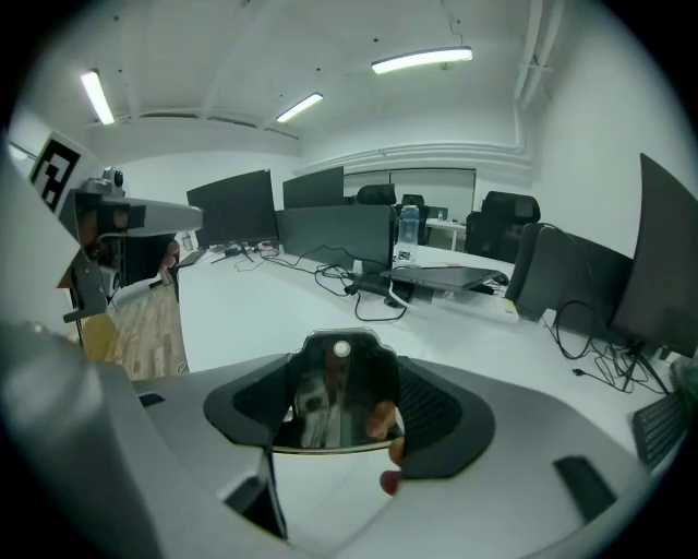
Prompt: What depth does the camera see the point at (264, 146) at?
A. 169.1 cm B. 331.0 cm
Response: B

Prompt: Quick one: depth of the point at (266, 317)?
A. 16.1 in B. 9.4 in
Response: A

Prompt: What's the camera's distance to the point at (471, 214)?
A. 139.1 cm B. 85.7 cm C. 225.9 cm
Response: B

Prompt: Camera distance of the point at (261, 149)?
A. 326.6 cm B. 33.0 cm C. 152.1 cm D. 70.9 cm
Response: A

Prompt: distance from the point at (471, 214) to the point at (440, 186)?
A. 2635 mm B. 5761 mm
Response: A

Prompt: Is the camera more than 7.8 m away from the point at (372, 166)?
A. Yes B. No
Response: B

